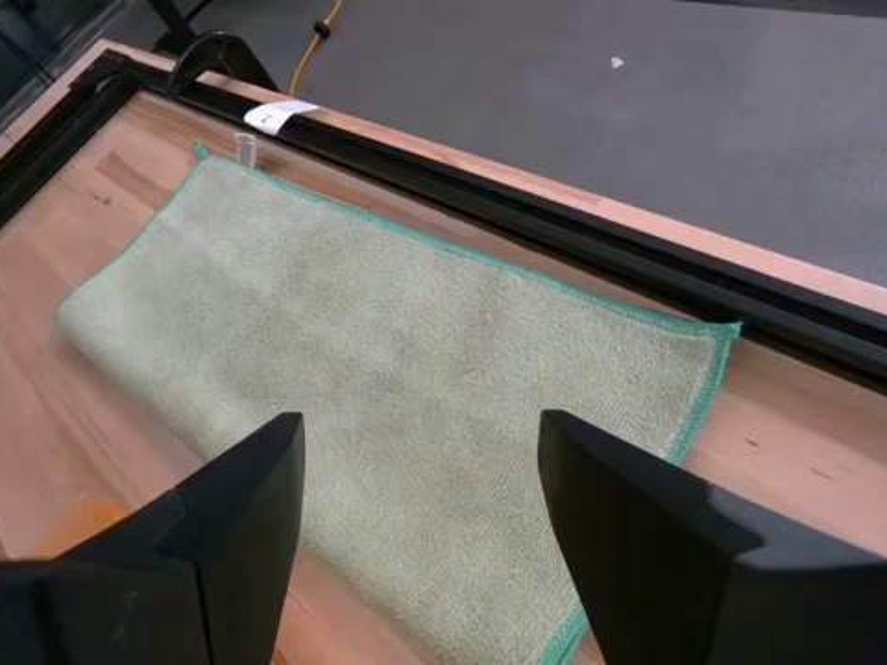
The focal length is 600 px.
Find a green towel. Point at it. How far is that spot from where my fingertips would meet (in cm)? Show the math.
Where the fingertips would meet: at (426, 438), depth: about 10.9 cm
Green towel: at (276, 303), depth: about 38.0 cm
Ahead = object depth - fingertip depth = 38.0 - 10.9 = 27.1 cm
Right of the fingertips: about -6.9 cm
Down from the fingertips: about -3.9 cm
Total distance = sqrt(ahead^2 + right^2 + down^2) = sqrt(27.1^2 + (-6.9)^2 + (-3.9)^2) = 28.2 cm
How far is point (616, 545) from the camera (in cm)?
7.9
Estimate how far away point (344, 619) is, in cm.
26.1
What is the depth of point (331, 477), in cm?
30.0
